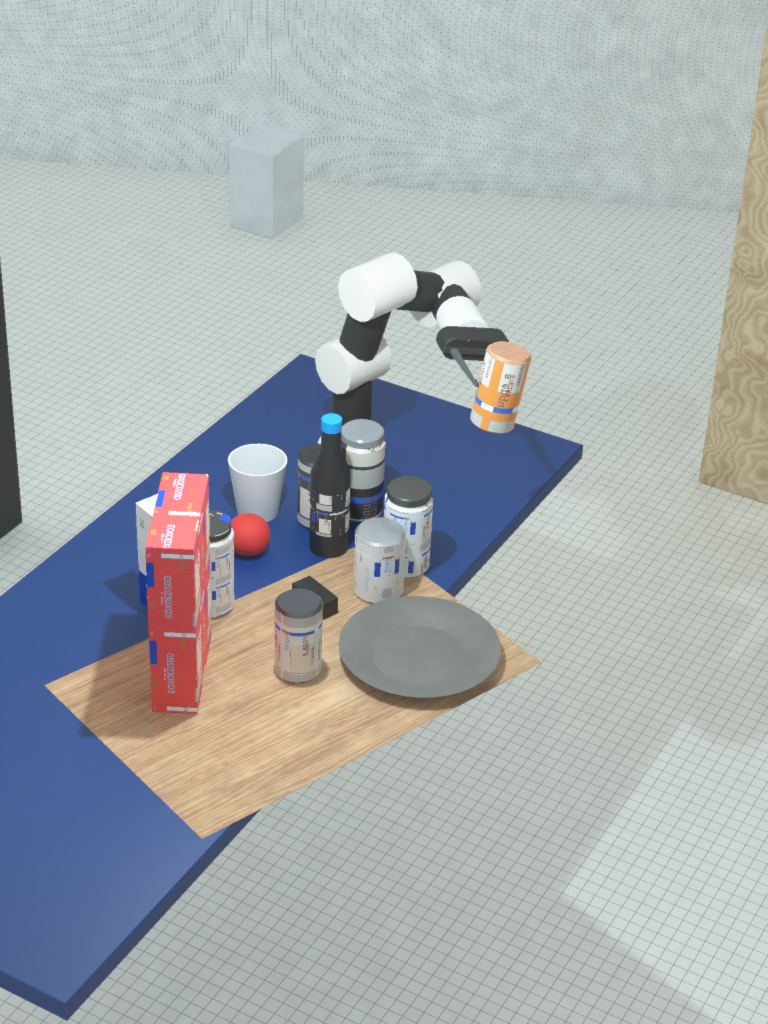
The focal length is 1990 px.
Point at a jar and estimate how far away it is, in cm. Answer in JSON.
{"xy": [413, 518], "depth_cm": 292.3}
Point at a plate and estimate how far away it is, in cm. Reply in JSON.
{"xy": [419, 646], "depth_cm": 285.2}
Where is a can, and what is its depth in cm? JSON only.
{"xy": [500, 387], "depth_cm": 287.2}
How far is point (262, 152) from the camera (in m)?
5.57
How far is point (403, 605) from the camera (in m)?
2.91
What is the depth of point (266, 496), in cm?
306.2
